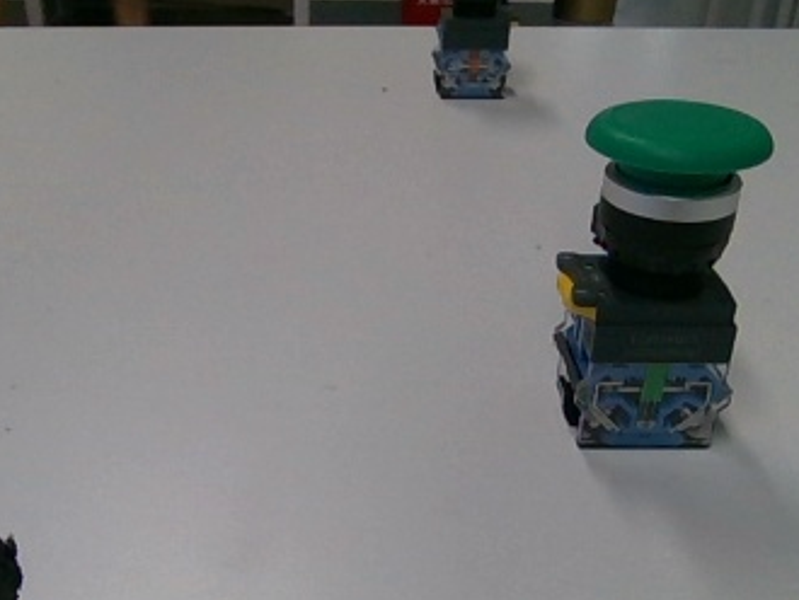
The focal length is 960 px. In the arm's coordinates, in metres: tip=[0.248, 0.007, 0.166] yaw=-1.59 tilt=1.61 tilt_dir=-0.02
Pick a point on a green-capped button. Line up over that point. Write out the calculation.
Green-capped button: pixel (657, 281)
Spot straight below the gripper: below the picture
Error right in the picture ≈ 0.068 m
Error up in the picture ≈ 0.123 m
Picture right, in the arm's axes = (cos(yaw), sin(yaw)) = (cos(-1.59), sin(-1.59)) = (-0.019, -1.000)
Picture up, in the arm's axes = (-sin(yaw), cos(yaw)) = (1.000, -0.019)
Move = error right · picture right + error up · picture up = 0.068 · (-0.019, -1.000) + 0.123 · (1.000, -0.019) = (0.122, -0.070) m
Target = tip + move = (0.248, 0.007) + (0.122, -0.070) = (0.370, -0.063) m
Length of the move = √(0.122² + (-0.070)²) = 0.141 m
Lined up to begin with (within 0.02 m)? 0.141 ≥ 0.02, so no
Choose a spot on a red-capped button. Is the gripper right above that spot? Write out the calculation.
Red-capped button: pixel (473, 10)
Spot straight below the gripper: below the picture
Error right in the picture ≈ 0.062 m
Error up in the picture ≈ 0.409 m
Picture right, in the arm's axes = (cos(yaw), sin(yaw)) = (cos(-1.59), sin(-1.59)) = (-0.019, -1.000)
Picture up, in the arm's axes = (-sin(yaw), cos(yaw)) = (1.000, -0.019)
Move = error right · picture right + error up · picture up = 0.062 · (-0.019, -1.000) + 0.409 · (1.000, -0.019) = (0.408, -0.070) m
Target = tip + move = (0.248, 0.007) + (0.408, -0.070) = (0.656, -0.063) m
Length of the move = √(0.408² + (-0.070)²) = 0.414 m
Lined up (within 0.02 m)? 0.414 ≥ 0.02, so no
